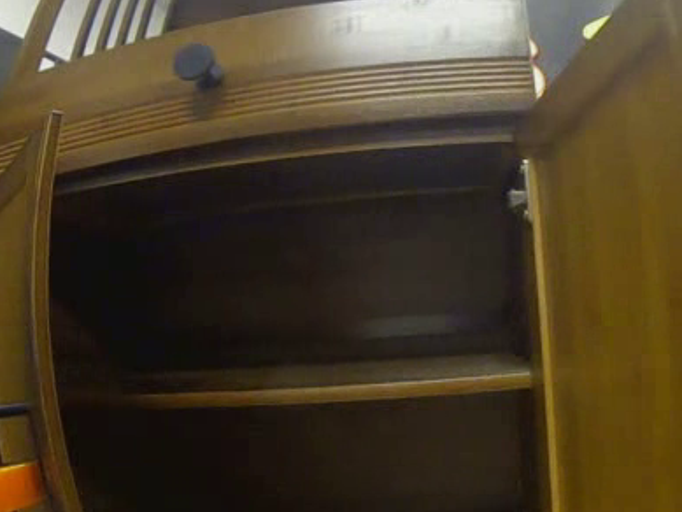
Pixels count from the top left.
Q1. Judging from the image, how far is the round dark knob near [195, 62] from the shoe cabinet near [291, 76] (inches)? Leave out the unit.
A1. 3.4

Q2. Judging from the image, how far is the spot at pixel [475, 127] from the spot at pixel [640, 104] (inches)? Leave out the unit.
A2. 8.8

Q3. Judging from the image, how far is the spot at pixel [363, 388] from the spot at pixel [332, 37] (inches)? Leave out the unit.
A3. 13.4

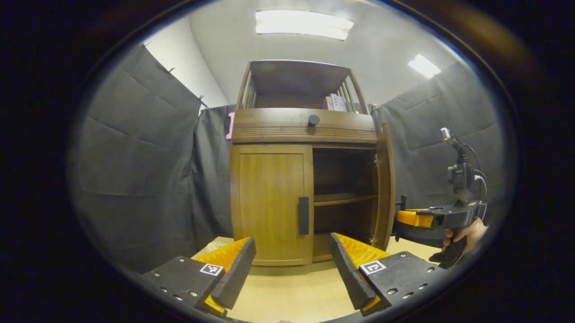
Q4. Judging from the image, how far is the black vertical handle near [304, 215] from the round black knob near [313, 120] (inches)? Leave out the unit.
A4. 16.2

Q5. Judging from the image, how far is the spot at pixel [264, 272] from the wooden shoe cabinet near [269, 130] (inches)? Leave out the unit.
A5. 27.1

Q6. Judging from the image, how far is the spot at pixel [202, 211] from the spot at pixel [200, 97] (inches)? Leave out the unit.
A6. 58.2

